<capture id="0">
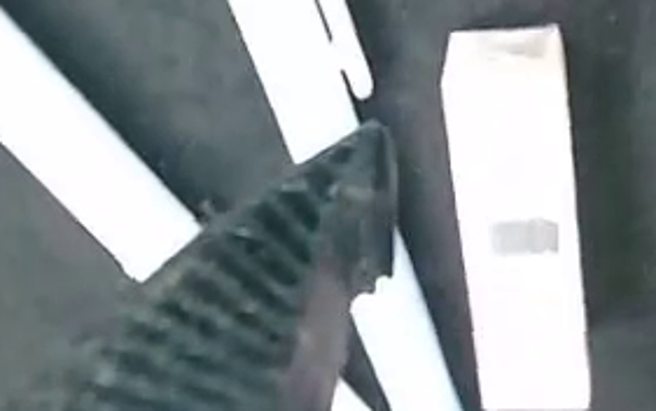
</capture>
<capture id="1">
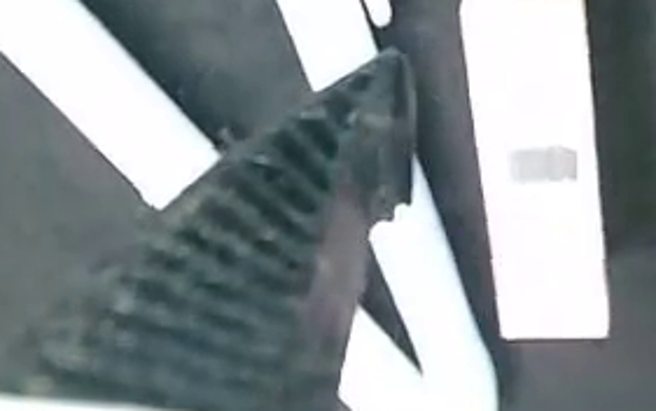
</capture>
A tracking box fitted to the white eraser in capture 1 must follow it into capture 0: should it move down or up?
Down.
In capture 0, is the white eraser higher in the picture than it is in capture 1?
No.
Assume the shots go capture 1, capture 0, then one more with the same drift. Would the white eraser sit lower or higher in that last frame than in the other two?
Lower.
